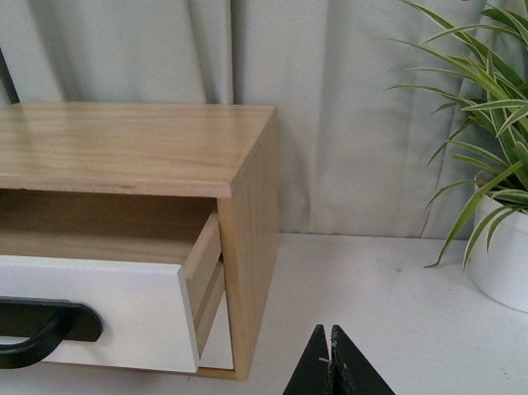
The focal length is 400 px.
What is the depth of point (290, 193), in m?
0.605
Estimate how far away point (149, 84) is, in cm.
52.7
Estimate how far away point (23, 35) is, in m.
0.501
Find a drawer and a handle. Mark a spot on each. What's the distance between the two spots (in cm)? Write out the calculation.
Drawer: at (135, 310), depth ≈ 22.8 cm
Handle: at (25, 329), depth ≈ 23.6 cm
Gap across the image ≈ 7.1 cm
Depth gap = 23.6 − 22.8 = 0.8 cm
Total distance = √(gap across the image² + depth gap²) = √(7.1² + 0.8²) = 7.1 cm
